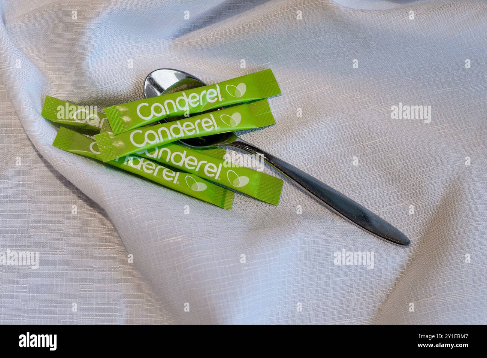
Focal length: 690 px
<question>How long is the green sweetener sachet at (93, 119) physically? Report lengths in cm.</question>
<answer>8.2 cm, roughly.</answer>
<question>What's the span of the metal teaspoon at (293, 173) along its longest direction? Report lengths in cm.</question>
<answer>close to 13.4 cm</answer>
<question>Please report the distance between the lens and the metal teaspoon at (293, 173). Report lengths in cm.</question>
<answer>Looks like 29.8 cm.</answer>
